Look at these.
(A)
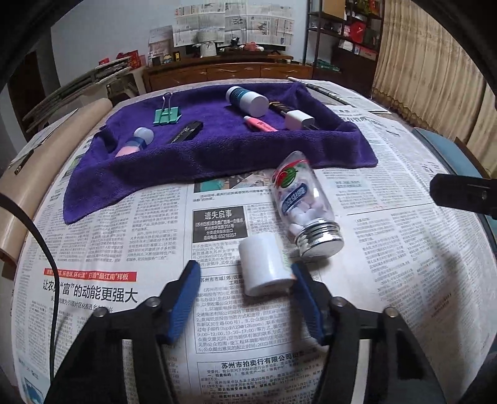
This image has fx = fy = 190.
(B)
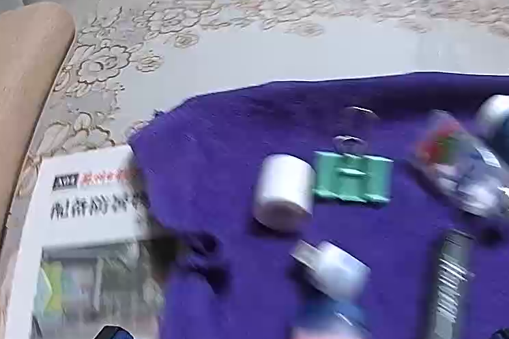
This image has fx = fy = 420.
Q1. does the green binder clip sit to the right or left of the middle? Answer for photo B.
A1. right

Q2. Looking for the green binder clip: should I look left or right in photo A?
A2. left

